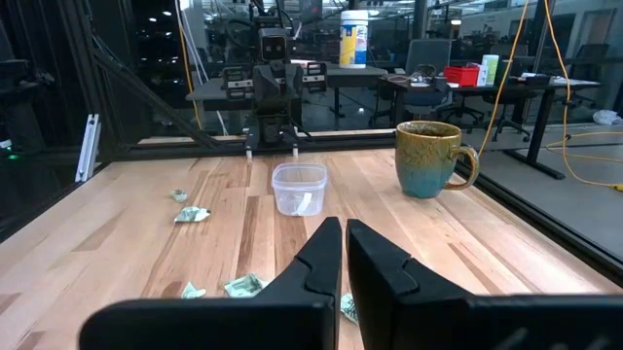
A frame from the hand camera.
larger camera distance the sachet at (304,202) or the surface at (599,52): the surface at (599,52)
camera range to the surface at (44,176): 67.8cm
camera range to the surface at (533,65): 304.7cm
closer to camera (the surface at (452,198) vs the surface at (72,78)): the surface at (452,198)
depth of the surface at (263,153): 73.7cm
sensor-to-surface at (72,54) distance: 61.5cm
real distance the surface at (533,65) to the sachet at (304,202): 353.2cm
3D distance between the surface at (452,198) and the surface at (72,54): 76.2cm
